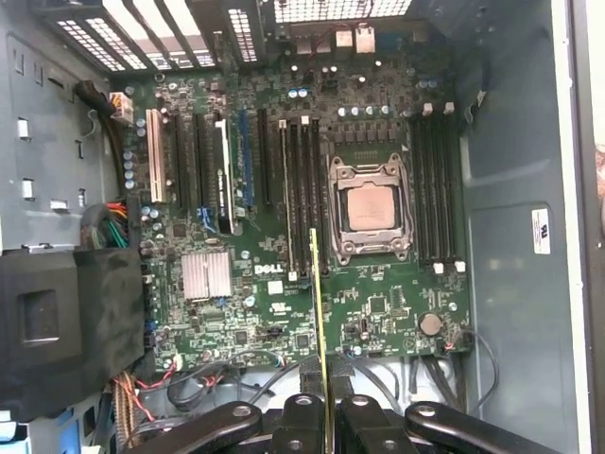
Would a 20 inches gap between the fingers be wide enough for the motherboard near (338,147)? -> Yes
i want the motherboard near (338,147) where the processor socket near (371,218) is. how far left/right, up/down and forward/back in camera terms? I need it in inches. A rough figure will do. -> 1 inch right, 3 inches down, 0 inches back
